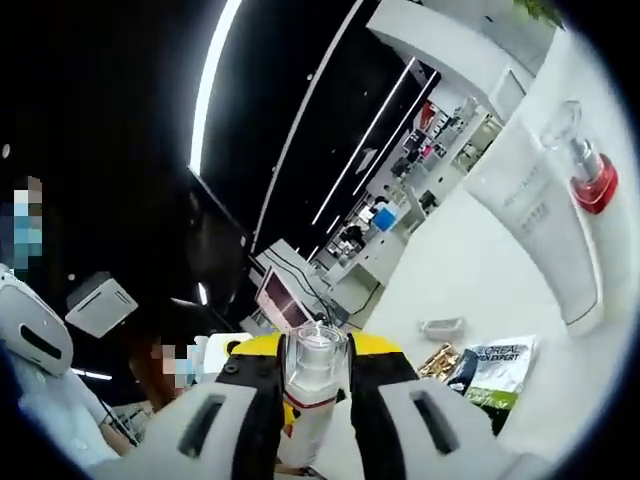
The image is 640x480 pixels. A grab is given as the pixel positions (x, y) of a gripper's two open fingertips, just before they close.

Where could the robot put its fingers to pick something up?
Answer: [[436, 350], [449, 316]]

